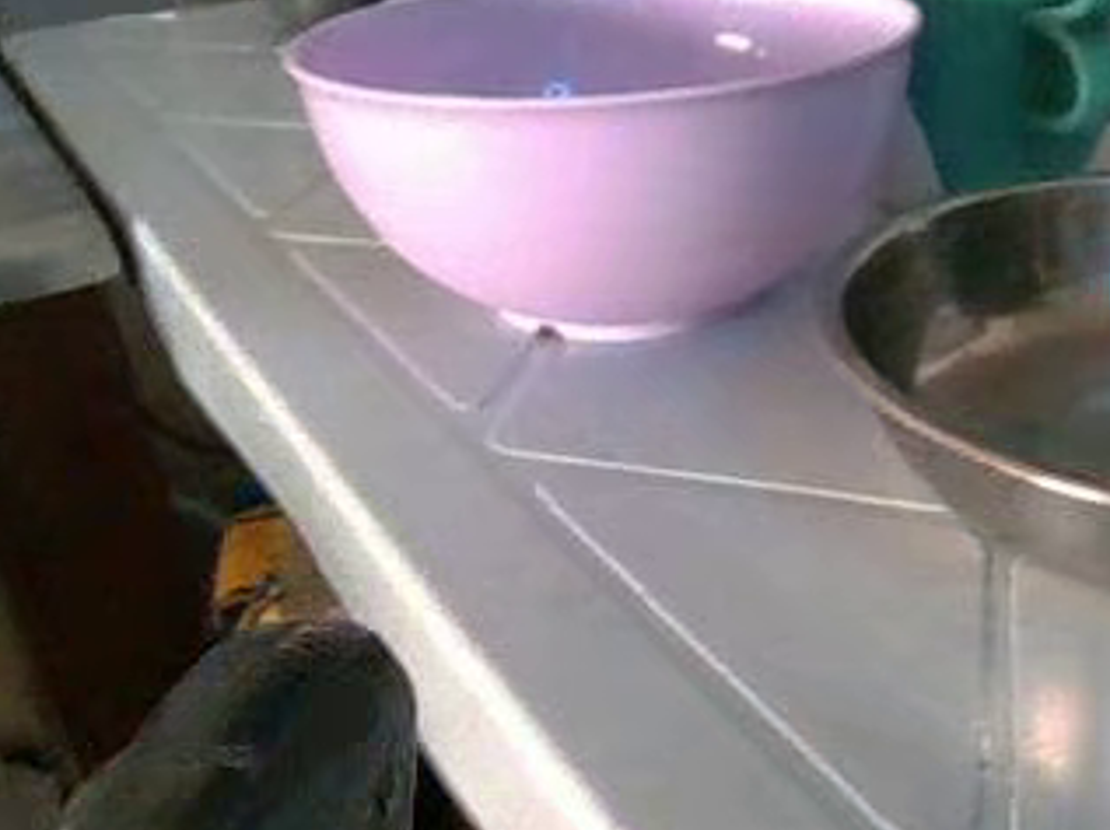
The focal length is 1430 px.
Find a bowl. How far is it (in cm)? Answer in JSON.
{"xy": [607, 155], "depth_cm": 27.4}
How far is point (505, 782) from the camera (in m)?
0.233
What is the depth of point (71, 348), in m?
0.437
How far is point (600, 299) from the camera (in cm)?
31.0
